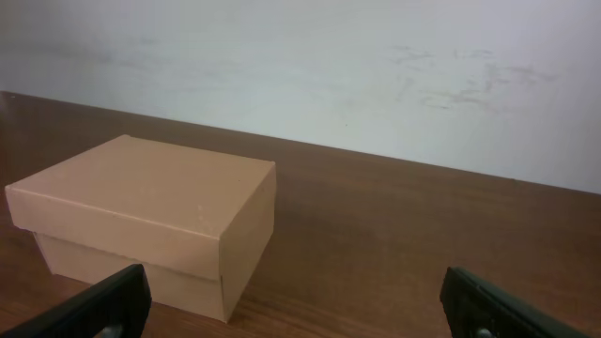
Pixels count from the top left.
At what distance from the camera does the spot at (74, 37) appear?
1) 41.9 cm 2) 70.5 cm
2
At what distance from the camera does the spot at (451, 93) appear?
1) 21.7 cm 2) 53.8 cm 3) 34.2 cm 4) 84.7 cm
2
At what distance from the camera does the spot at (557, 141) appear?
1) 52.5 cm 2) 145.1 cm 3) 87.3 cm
1
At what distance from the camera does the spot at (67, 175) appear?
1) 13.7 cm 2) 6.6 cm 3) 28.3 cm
3
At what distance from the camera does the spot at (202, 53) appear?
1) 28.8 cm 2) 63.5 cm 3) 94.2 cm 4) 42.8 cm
2
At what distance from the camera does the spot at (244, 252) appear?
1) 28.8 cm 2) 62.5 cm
1
